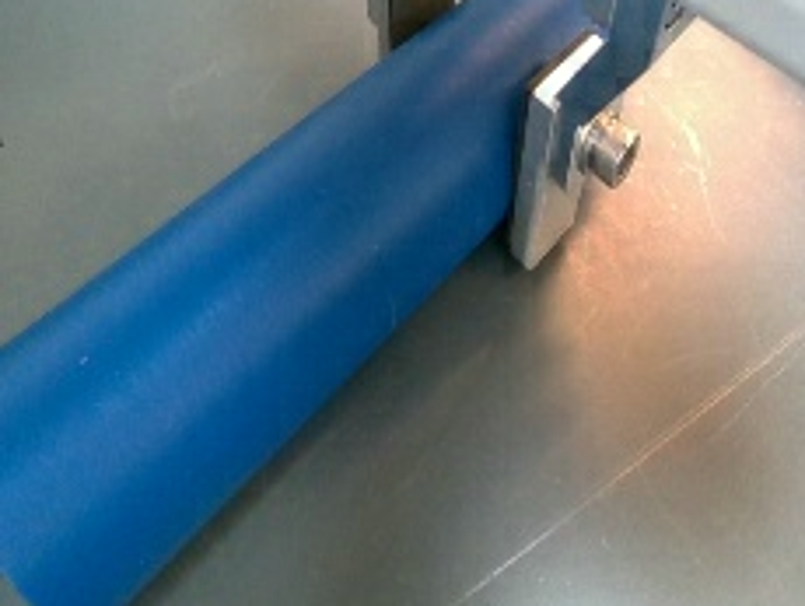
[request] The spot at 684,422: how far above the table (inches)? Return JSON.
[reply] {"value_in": 0.0}
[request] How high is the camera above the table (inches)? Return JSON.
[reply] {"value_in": 4.5}
